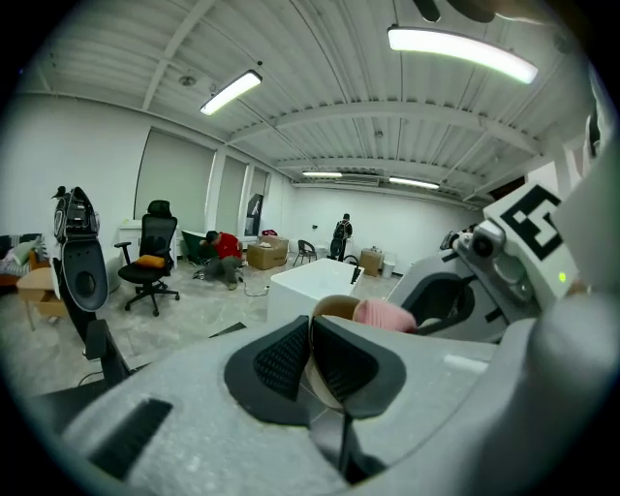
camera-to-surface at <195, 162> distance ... 2.46m
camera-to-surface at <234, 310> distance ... 1.55m
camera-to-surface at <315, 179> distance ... 5.11m
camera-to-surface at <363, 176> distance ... 3.89m
